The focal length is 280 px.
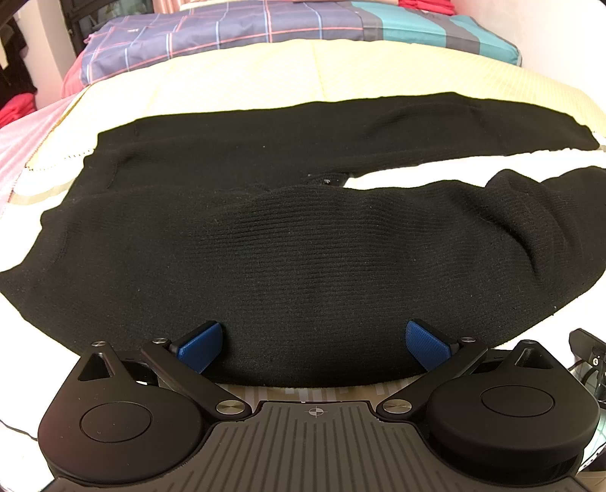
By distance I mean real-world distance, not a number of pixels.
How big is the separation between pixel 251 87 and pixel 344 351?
0.342 meters

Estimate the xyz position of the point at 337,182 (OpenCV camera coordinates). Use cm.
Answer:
(2.2, -5.8, 21.7)

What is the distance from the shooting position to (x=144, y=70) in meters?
0.375

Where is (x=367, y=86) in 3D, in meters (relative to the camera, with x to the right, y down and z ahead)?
(0.077, -0.222, 0.316)

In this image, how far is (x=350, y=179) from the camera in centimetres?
22.0

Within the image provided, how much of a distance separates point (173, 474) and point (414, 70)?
48.5cm

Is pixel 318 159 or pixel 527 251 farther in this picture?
pixel 318 159

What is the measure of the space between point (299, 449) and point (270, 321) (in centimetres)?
9.2

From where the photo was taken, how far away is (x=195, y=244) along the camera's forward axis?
157 mm

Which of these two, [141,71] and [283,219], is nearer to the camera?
[283,219]

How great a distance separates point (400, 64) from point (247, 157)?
312mm

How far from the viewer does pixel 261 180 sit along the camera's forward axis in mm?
221

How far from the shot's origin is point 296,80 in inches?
12.82

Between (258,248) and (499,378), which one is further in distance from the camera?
(258,248)

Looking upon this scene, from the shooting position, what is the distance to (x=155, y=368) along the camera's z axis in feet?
0.255

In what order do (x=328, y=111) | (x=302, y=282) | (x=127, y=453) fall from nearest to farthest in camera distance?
(x=127, y=453) < (x=302, y=282) < (x=328, y=111)

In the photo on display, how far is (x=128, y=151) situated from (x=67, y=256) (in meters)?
0.141

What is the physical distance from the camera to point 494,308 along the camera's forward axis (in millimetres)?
137

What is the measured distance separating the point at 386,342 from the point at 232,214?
108mm

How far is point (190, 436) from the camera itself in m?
0.048

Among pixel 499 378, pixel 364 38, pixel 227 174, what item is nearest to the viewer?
pixel 499 378

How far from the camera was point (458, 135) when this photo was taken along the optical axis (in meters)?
0.246

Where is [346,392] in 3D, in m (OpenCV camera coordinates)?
(0.019, 0.071, 0.133)
